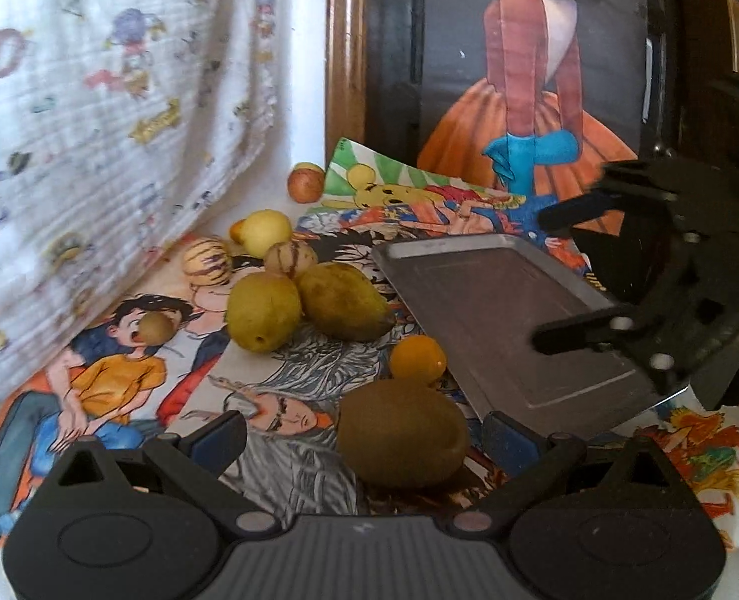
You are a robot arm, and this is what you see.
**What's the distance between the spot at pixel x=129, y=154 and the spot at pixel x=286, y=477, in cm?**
27.1

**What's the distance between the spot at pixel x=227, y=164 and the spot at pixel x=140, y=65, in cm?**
19.6

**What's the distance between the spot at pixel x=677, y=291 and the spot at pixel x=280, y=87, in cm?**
66.7

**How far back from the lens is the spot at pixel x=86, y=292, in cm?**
21.9

